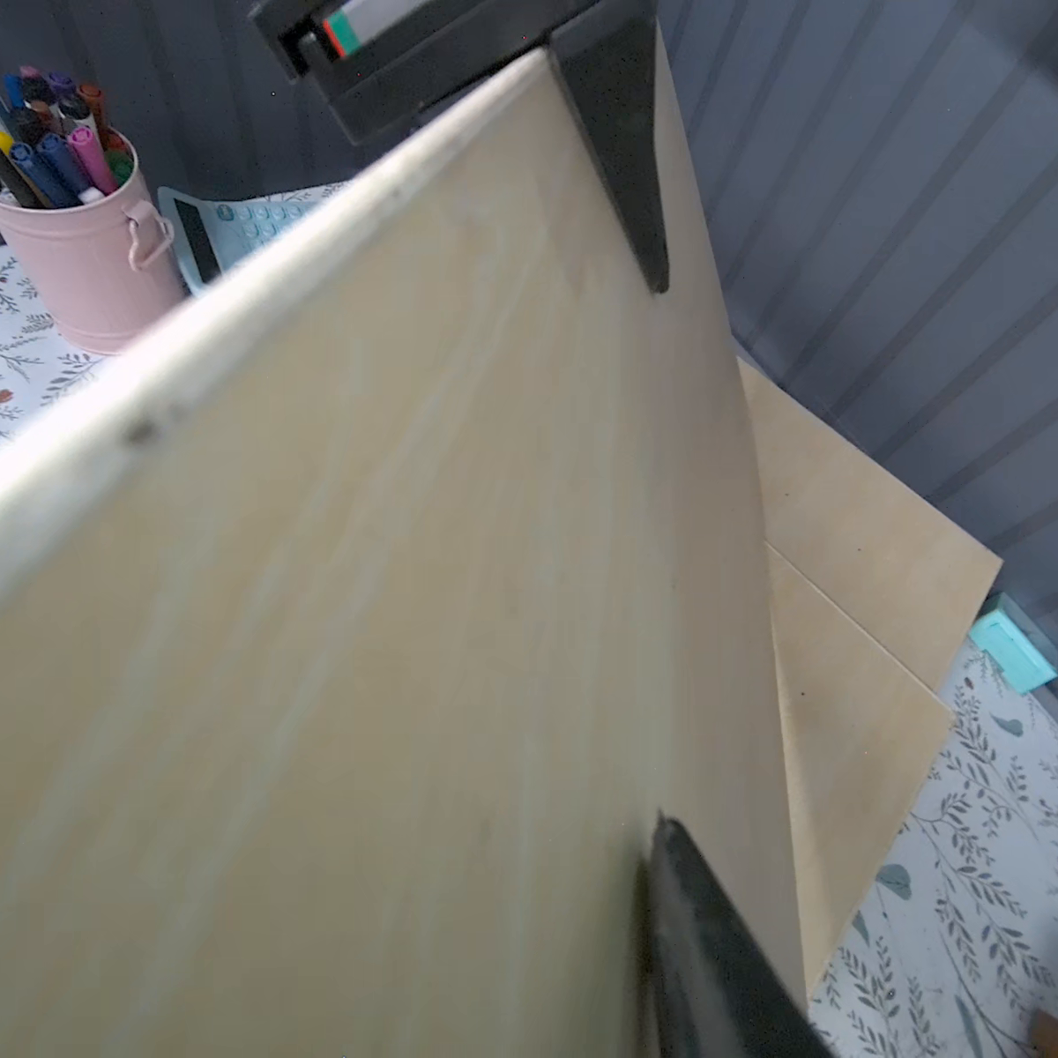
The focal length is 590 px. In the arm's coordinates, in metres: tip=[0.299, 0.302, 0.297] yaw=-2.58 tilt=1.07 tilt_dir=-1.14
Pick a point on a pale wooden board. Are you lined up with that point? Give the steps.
Pale wooden board: pixel (876, 548)
Going straight down, the gripper lands at: (557, 858)
Gap right in the picture ≈ 0.302 m
Gap up in the picture ≈ 0.227 m
Picture right, in the arm's axes = (cos(yaw), sin(yaw)) = (cos(-2.58), sin(-2.58)) = (-0.846, -0.533)
Picture up, in the arm's axes = (-sin(yaw), cos(yaw)) = (0.533, -0.846)
Move = gap right × picture right + gap up × picture up = 0.302 × (-0.846, -0.533) + 0.227 × (0.533, -0.846) = (-0.135, -0.353) m
Goal = tip + move = (0.299, 0.302) + (-0.135, -0.353) = (0.164, -0.051) m
Length of the move = √((-0.135)² + (-0.353)²) = 0.378 m
Lined up (within 0.02 m)? 0.378 ≥ 0.02, so no
